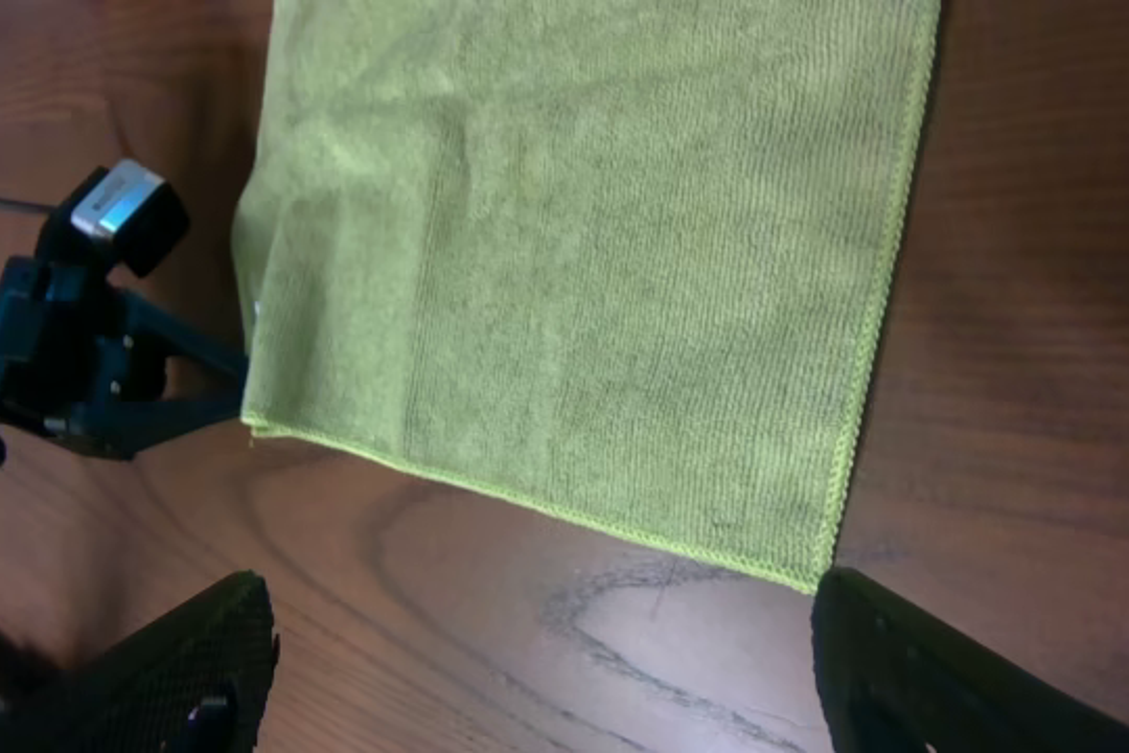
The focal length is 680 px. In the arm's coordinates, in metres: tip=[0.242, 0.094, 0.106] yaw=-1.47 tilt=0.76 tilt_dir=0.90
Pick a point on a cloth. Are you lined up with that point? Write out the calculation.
Cloth: at (573, 208)
Spot straight below the gripper: (767, 523)
Gap right in the image ≈ -0.063 m
Gap up in the image ≈ 0.102 m
Image right, in the arm's axes = (cos(yaw), sin(yaw)) = (cos(-1.47), sin(-1.47)) = (0.101, -0.995)
Image up, in the arm's axes = (-sin(yaw), cos(yaw)) = (0.995, 0.101)
Move = gap right * image right + gap up * image up = -0.063 * (0.101, -0.995) + 0.102 * (0.995, 0.101) = (0.095, 0.073) m
Goal = tip + move = (0.242, 0.094) + (0.095, 0.073) = (0.337, 0.167) m
Distance to move = sqrt(0.095^2 + 0.073^2) = 0.120 m
Lined up (within 0.02 m)? 0.120 >= 0.02, so no
